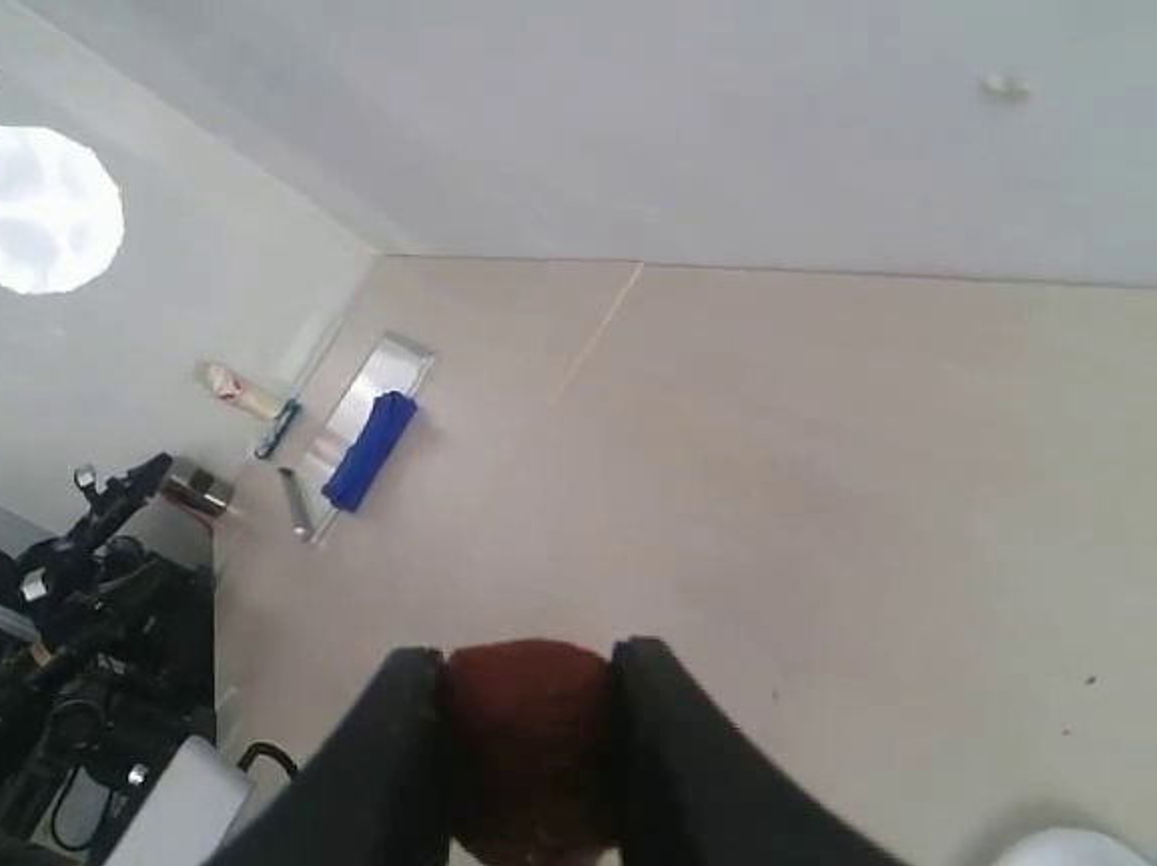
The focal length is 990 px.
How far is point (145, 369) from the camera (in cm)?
195.8
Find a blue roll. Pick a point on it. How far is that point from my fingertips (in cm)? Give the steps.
Where the fingertips would meet: at (524, 719), depth ≈ 12.0 cm
Blue roll: at (392, 411), depth ≈ 123.2 cm
Forward = object depth - fingertip depth = 123.2 - 12.0 = 111.2 cm
Right of the fingertips ≈ -15.1 cm
Down from the fingertips ≈ -7.2 cm
Straight-line distance = √(forward² + right² + down²) = √(111.2² + (-15.1)² + (-7.2)²) = 112.5 cm
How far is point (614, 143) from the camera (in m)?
0.648
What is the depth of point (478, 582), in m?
0.805
